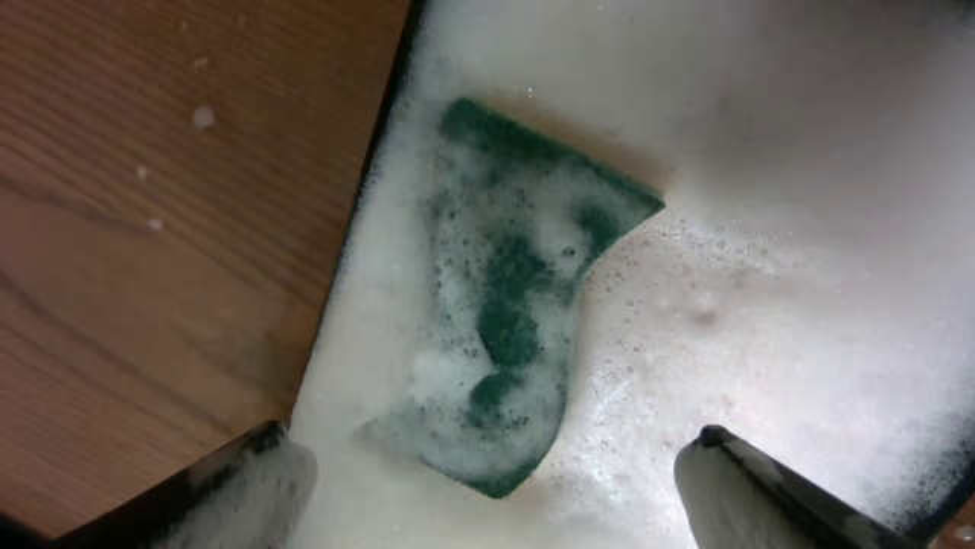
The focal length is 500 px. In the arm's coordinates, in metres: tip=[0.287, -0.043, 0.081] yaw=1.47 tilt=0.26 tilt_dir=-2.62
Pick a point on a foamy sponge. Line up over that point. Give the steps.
Foamy sponge: at (537, 206)
Going straight down, the gripper lands at: (523, 321)
Error right in the picture ≈ 0.003 m
Error up in the picture ≈ 0.040 m
Picture right, in the arm's axes = (cos(yaw), sin(yaw)) = (cos(1.47), sin(1.47)) = (0.101, 0.995)
Picture up, in the arm's axes = (-sin(yaw), cos(yaw)) = (-0.995, 0.101)
Move = error right * picture right + error up * picture up = 0.003 * (0.101, 0.995) + 0.040 * (-0.995, 0.101) = (-0.039, 0.007) m
New position = tip + move = (0.287, -0.043) + (-0.039, 0.007) = (0.248, -0.036) m
Distance to move = sqrt((-0.039)^2 + 0.007^2) = 0.040 m
Already lined up (within 0.02 m)? 0.040 >= 0.02, so no
